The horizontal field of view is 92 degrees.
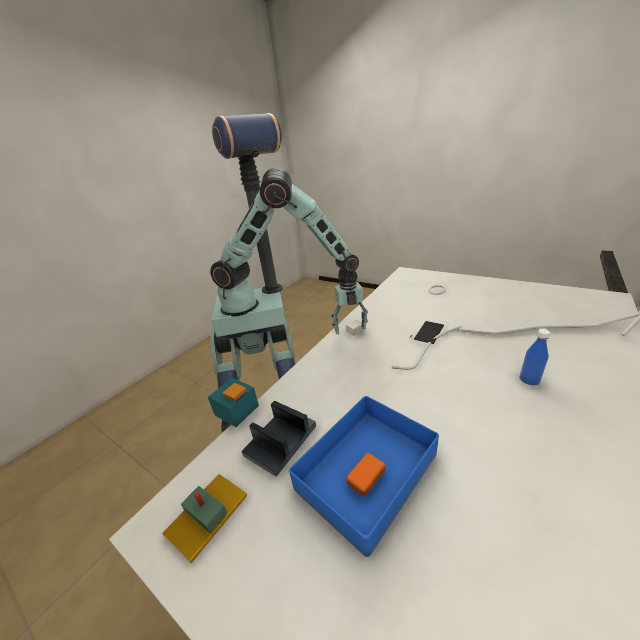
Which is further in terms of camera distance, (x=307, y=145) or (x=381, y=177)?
(x=307, y=145)

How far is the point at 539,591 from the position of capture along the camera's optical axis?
20.81 inches

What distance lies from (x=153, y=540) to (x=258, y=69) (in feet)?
11.16

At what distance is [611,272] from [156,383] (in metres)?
2.94

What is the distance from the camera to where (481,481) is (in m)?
0.70

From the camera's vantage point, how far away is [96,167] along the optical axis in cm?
189.1

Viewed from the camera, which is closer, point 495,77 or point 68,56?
point 68,56

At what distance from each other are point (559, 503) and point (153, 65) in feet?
9.76

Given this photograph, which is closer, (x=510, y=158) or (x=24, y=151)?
(x=24, y=151)

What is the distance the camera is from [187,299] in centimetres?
259.5

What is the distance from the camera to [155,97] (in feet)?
6.84

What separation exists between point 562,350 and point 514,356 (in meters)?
0.17

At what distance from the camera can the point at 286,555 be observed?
0.61m

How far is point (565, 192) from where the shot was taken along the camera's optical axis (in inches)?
84.72

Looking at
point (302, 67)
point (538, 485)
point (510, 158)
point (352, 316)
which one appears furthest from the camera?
point (302, 67)

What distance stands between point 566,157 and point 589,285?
95.3 centimetres

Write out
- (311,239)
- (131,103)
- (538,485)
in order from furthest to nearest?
(311,239)
(131,103)
(538,485)

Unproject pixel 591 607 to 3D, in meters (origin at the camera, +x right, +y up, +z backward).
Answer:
(0.447, -0.474, -0.505)

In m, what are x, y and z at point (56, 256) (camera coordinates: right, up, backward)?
(-1.562, 0.377, -1.817)

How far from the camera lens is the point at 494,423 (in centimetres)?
83.3

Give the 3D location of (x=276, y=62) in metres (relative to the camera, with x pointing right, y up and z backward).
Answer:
(-0.403, 2.383, -2.835)

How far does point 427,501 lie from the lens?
676 millimetres

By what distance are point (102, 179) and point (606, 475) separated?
266.5 centimetres
